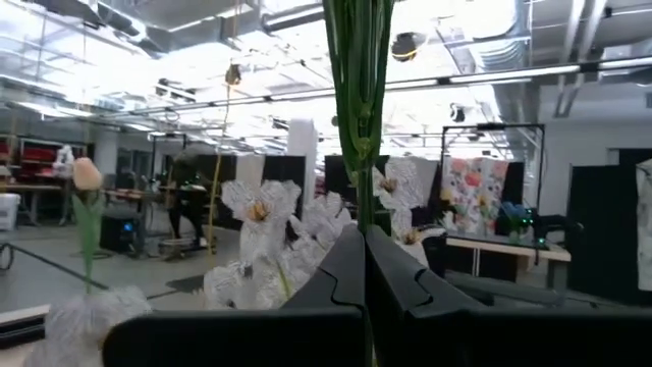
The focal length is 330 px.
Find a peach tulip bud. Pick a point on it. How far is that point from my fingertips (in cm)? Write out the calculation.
Where the fingertips would meet: at (362, 241), depth ≈ 10.9 cm
Peach tulip bud: at (87, 176), depth ≈ 45.0 cm
Ahead = object depth - fingertip depth = 45.0 - 10.9 = 34.1 cm
Right of the fingertips ≈ -35.0 cm
Down from the fingertips ≈ -3.0 cm
Distance = √(ahead² + right² + down²) = √(34.1² + (-35.0)² + (-3.0)²) = 49.0 cm
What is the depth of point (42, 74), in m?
4.48
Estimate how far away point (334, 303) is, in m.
0.06
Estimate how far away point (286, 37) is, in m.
4.26
